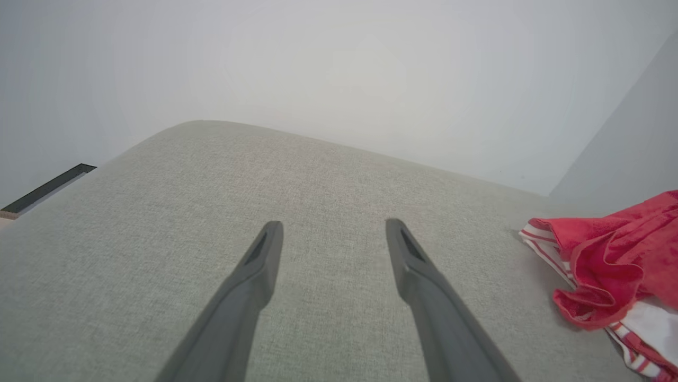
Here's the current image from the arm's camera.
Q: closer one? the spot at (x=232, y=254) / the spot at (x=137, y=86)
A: The spot at (x=232, y=254)
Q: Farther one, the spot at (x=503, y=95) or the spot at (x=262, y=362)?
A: The spot at (x=503, y=95)
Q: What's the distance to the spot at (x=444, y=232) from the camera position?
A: Approx. 11.4 inches
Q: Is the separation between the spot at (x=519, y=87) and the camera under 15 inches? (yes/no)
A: No
